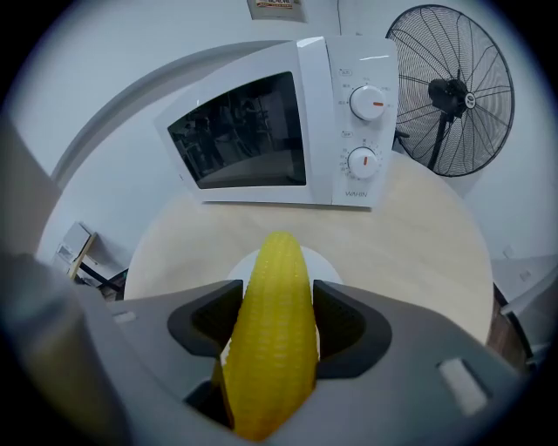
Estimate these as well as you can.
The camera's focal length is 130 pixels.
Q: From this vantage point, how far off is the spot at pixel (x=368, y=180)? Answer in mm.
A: 168
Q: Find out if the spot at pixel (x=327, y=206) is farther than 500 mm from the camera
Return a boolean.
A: false
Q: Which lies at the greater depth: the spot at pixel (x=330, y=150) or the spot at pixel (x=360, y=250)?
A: spot at pixel (x=360, y=250)
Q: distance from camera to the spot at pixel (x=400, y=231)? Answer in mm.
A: 180
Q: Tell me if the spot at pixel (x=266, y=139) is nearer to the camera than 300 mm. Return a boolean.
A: true
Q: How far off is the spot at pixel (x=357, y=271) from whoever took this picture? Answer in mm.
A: 157
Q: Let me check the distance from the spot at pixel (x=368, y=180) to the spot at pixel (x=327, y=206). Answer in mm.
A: 96
